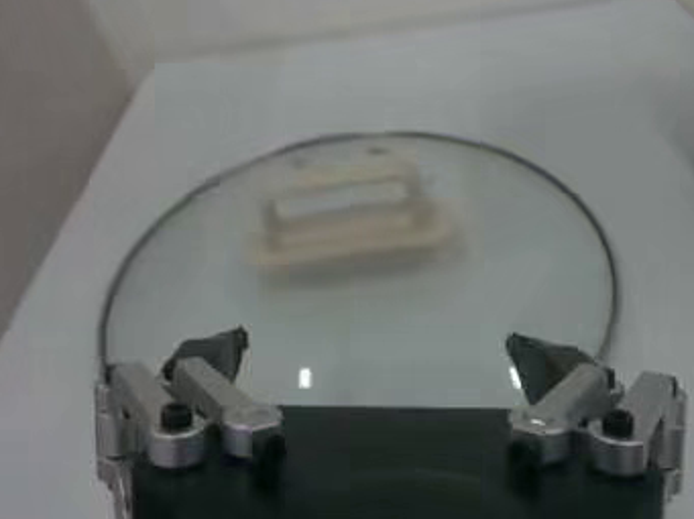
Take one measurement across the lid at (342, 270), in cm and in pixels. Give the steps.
Actual size ≈ 28.3 cm
Endpoints: (121, 270), (613, 270)
Size in the image = 613 - 121 = 492 px
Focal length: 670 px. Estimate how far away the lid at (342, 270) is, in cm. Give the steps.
Distance = focal length * actual size / size in the image = 670 * 28.3 / 492 = 38.5 cm
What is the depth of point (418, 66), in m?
0.582
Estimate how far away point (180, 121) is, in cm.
56.2
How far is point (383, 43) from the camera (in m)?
0.629
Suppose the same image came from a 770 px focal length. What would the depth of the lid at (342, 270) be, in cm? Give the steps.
Distance = focal length * actual size / size in the image = 770 * 28.3 / 492 = 44.3 cm
